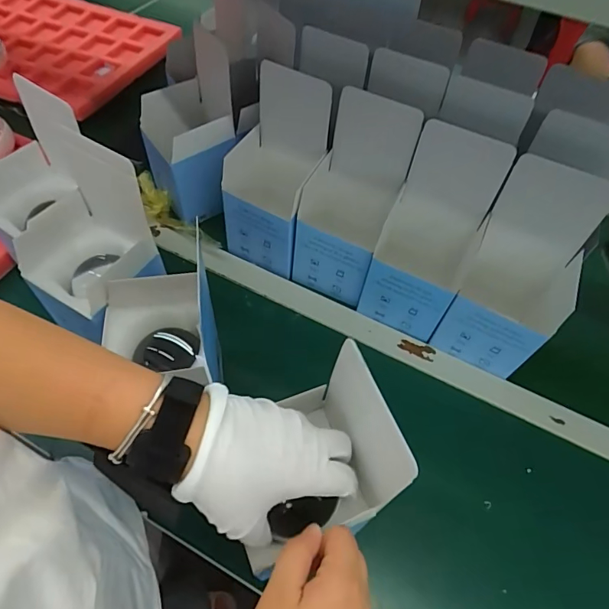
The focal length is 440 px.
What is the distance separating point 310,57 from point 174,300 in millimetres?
411

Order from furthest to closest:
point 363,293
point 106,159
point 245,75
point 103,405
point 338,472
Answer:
point 245,75, point 363,293, point 106,159, point 338,472, point 103,405

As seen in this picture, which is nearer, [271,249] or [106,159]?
[106,159]

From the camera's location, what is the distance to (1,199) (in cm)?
51.3

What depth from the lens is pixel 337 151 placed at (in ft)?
1.873

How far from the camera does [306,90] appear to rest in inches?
20.25

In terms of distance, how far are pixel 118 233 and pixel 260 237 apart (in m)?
0.182

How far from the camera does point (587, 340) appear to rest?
25.87 inches

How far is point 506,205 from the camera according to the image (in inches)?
20.10

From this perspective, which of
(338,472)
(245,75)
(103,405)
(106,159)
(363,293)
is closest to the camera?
(103,405)

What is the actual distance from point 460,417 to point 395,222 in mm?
262

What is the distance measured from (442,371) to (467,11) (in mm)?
492

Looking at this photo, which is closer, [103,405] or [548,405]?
[103,405]

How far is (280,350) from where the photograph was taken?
0.597 metres

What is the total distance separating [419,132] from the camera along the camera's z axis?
502mm

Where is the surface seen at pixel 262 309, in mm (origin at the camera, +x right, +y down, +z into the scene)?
(-58, 7, 600)

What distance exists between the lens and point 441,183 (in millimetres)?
521

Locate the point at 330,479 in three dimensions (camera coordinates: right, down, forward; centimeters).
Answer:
(1.9, 12.4, 31.1)

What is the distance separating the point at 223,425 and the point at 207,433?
0.011 metres

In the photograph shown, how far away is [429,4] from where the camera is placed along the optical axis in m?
0.657

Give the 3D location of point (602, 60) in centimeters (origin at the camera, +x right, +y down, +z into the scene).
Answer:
(62.2, -50.8, 91.7)

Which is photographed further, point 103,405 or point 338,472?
point 338,472

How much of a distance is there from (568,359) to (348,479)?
1.625 feet
